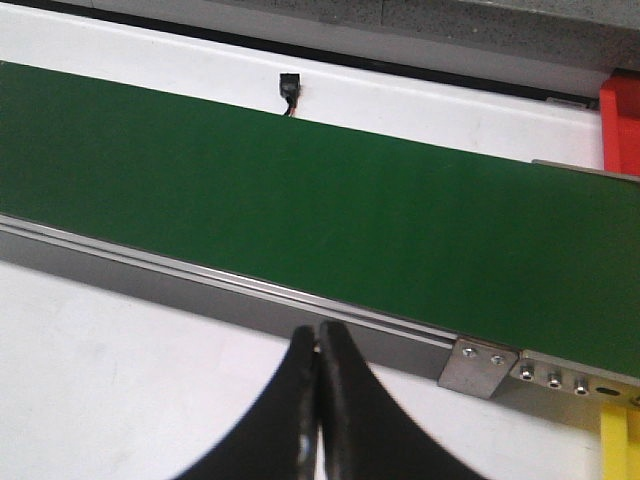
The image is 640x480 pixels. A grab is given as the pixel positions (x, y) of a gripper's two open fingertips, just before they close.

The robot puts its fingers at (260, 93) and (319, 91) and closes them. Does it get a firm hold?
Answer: Yes

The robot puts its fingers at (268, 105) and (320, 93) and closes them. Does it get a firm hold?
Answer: No

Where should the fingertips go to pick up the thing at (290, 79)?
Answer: [[270, 92], [309, 90]]

